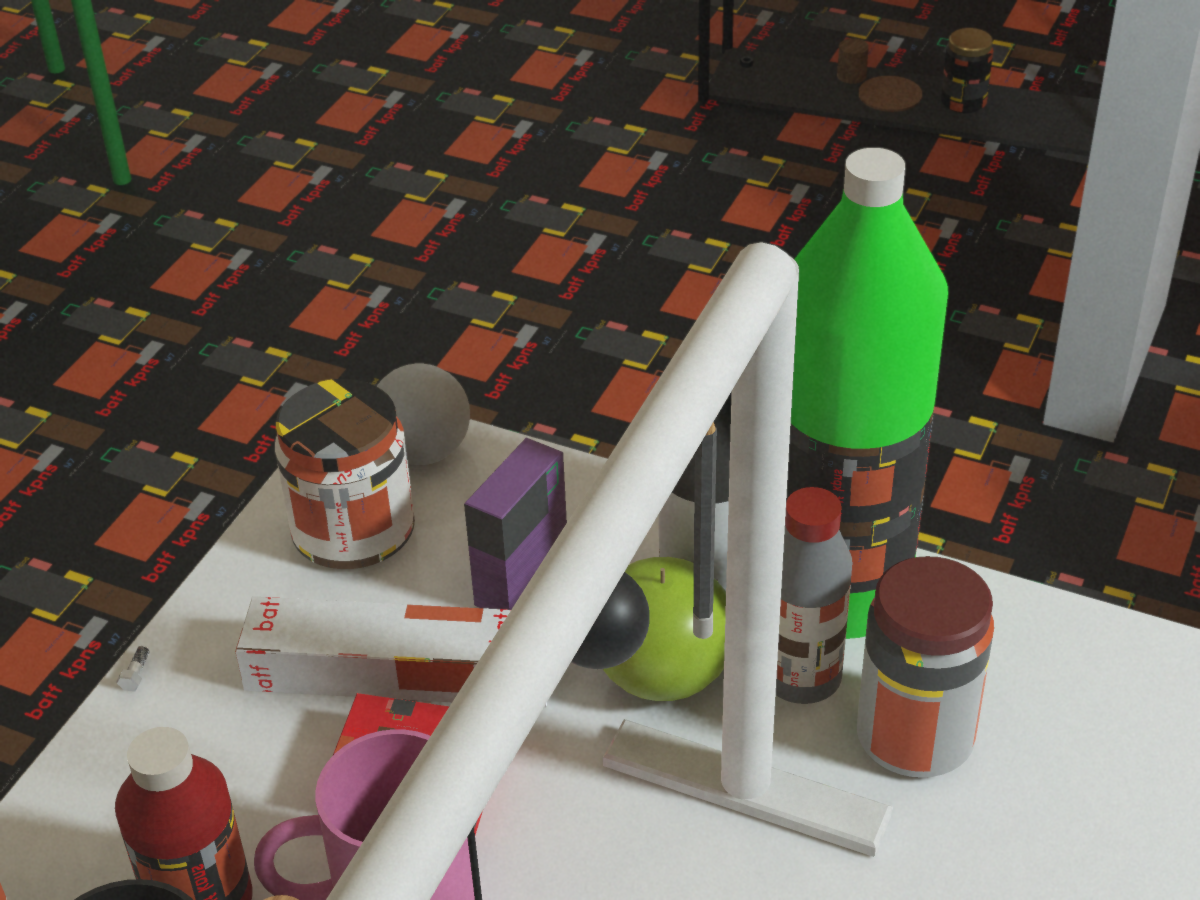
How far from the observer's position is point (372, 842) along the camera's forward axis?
1.967 ft

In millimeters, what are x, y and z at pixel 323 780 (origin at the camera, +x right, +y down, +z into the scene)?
(-139, 166, 970)

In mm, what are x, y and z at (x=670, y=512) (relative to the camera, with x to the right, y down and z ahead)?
(41, 36, 1125)

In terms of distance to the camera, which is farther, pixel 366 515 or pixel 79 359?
pixel 79 359

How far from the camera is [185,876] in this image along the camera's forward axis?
0.974 meters

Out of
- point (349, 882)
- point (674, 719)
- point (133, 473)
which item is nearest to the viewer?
point (349, 882)

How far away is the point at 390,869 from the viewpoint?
590 mm

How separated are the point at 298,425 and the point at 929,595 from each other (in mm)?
395

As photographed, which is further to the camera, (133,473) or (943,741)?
(133,473)

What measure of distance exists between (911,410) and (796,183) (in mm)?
1982

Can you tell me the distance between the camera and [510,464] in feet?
3.770

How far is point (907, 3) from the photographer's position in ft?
11.090

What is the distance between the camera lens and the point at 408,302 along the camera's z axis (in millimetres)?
2789

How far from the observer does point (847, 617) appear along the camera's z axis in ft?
3.608

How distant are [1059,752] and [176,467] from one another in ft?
5.483

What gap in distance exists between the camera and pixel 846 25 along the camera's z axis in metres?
3.330

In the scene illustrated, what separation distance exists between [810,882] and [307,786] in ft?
0.939

